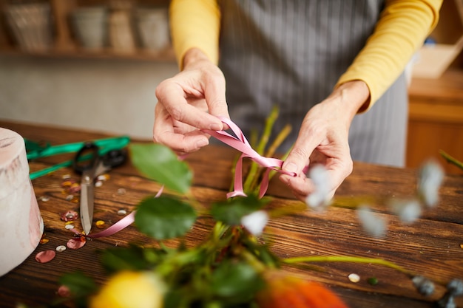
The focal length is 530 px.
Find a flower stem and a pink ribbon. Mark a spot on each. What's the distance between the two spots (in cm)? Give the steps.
Flower stem: at (348, 260), depth: about 61.0 cm
Pink ribbon: at (237, 185), depth: about 70.3 cm
Gap in the image plane: about 15.1 cm
Depth gap = 70.3 - 61.0 = 9.3 cm
Distance = sqrt(gap in the image plane^2 + depth gap^2) = sqrt(15.1^2 + 9.3^2) = 17.7 cm
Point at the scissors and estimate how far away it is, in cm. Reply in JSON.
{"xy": [90, 172], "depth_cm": 81.2}
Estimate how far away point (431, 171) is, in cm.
60.5
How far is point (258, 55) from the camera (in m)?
1.020
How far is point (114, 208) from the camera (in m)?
0.751
